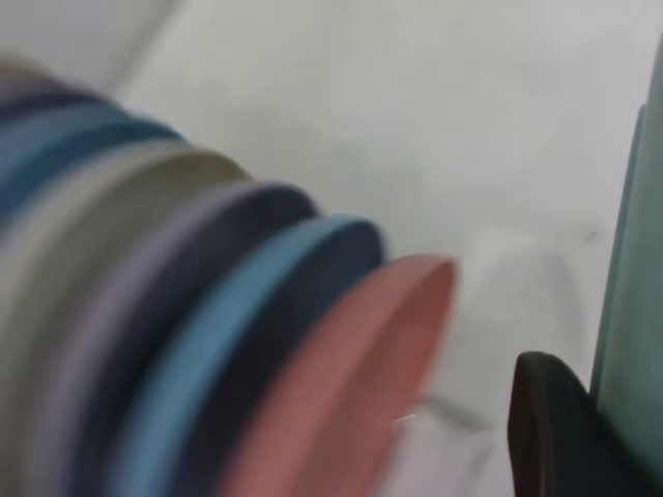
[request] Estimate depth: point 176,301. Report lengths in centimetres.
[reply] The camera is separated from point 176,301 by 22 cm.
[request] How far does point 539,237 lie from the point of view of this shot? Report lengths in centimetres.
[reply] Point 539,237 appears at a camera distance of 41 cm.
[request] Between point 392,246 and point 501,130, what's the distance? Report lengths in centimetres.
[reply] Measured point to point, point 392,246 and point 501,130 are 11 cm apart.
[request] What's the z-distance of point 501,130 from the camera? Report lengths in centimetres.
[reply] The camera sees point 501,130 at a depth of 44 cm.
